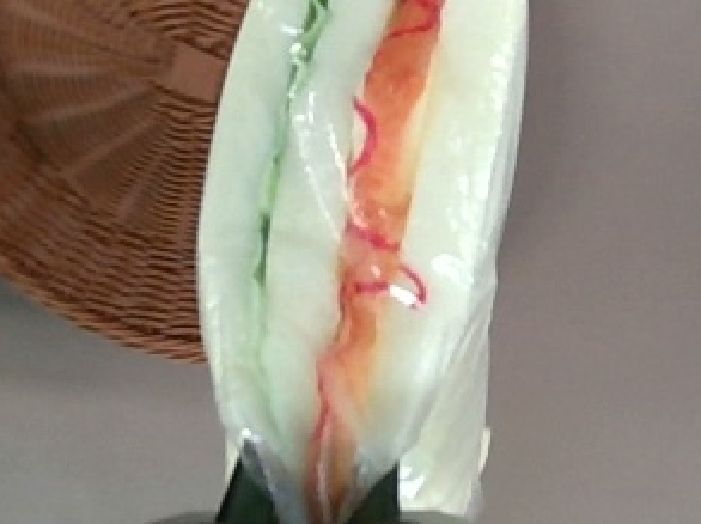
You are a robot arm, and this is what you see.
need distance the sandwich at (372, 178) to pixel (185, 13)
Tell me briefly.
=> About 332 mm.
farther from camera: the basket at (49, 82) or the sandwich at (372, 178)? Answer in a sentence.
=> My answer is the basket.
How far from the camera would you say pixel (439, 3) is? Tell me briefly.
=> About 148 mm from the camera.
